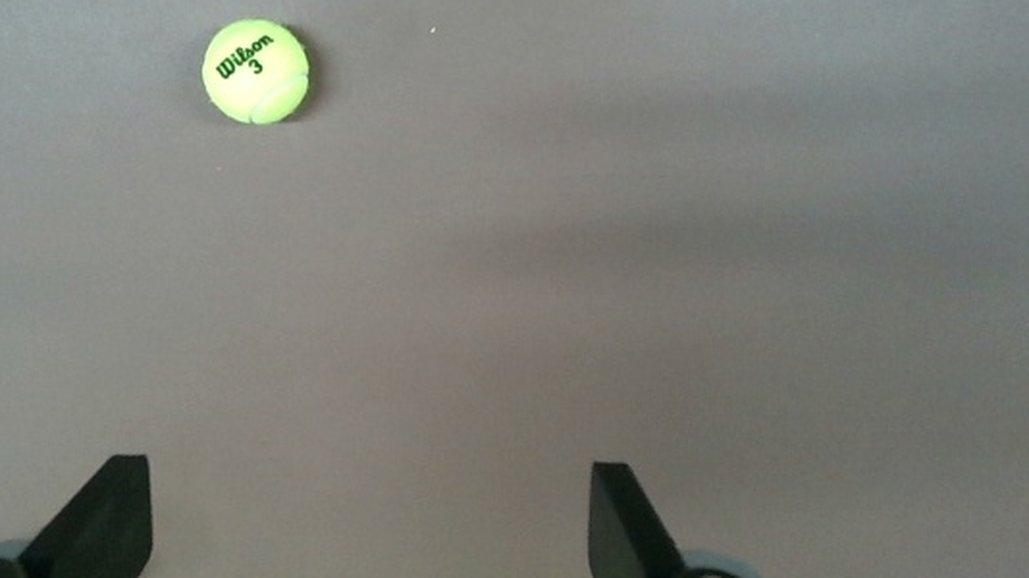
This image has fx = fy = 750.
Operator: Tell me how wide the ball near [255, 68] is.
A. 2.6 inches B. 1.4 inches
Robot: A.
